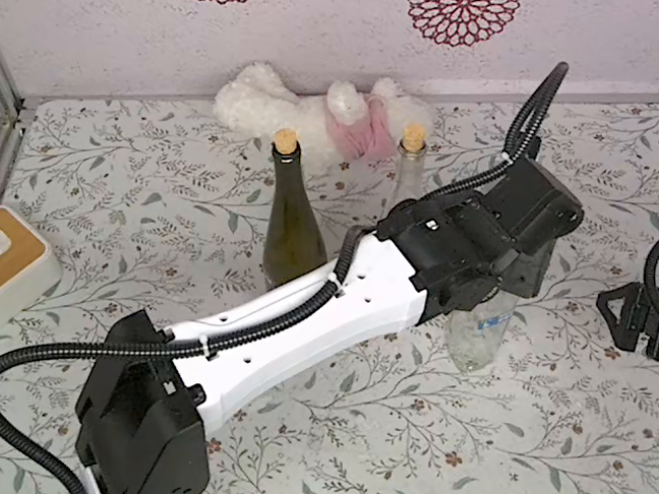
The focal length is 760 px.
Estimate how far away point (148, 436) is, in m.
0.46
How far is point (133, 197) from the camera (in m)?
1.11
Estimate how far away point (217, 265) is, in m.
1.04
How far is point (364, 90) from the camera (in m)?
1.15
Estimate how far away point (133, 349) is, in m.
0.48
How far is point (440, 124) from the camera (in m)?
1.21
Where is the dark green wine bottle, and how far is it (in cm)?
(290, 229), 81.9 cm
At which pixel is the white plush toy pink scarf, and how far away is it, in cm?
(347, 124), 105.5 cm
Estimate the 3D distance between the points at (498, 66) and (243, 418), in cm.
69.5
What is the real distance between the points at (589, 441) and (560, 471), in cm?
5.3
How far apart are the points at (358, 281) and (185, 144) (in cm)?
71.3
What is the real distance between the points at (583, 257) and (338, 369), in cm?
37.9
